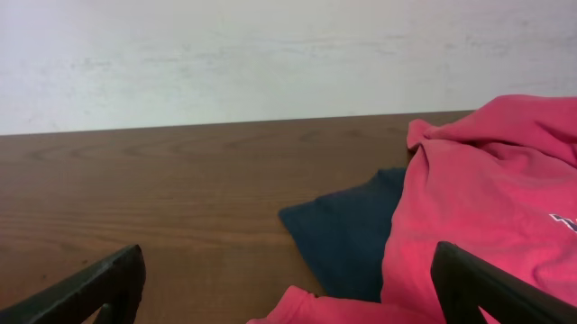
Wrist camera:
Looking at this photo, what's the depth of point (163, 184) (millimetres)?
436 mm
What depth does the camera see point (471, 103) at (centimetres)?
56.5 cm
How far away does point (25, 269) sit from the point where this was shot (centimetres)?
31.4 cm
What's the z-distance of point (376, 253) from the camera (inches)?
11.6 in
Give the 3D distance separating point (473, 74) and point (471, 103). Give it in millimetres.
57 mm
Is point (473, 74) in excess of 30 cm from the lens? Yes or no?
yes
